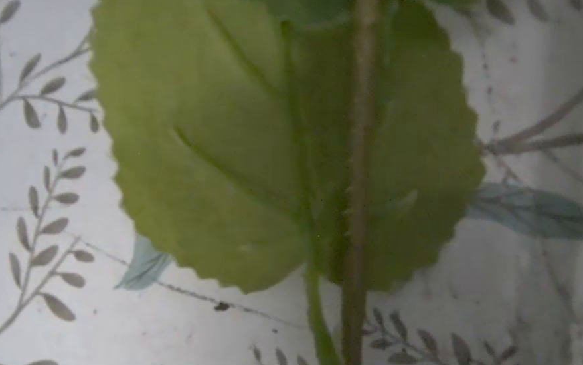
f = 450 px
Prompt: Please tell me the depth of the spot at pixel column 117, row 78 as seen from the camera.
Response: 10.1 cm.

Prompt: Give the depth of the spot at pixel column 50, row 217 relative to the camera.
Response: 11.9 cm.

Prompt: Estimate depth: the spot at pixel column 58, row 229.
Response: 11.8 cm.

